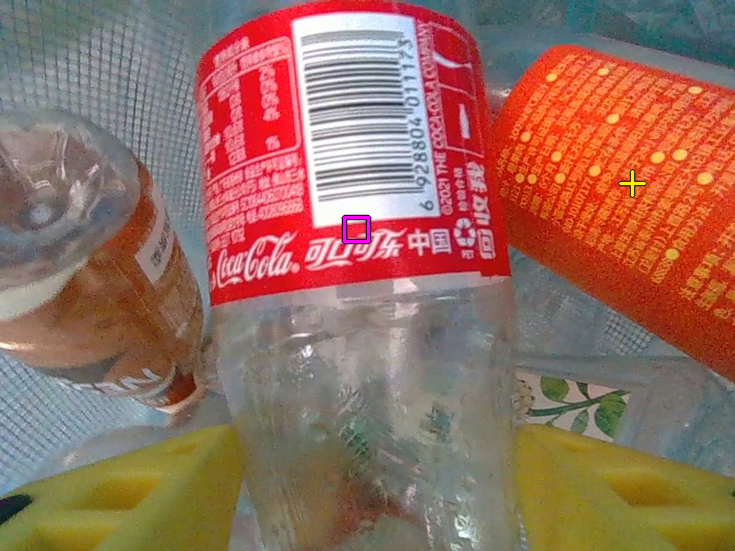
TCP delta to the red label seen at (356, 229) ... left: 0 centimeters; up: 5 centimeters; back: 0 centimeters
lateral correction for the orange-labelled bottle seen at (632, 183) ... right
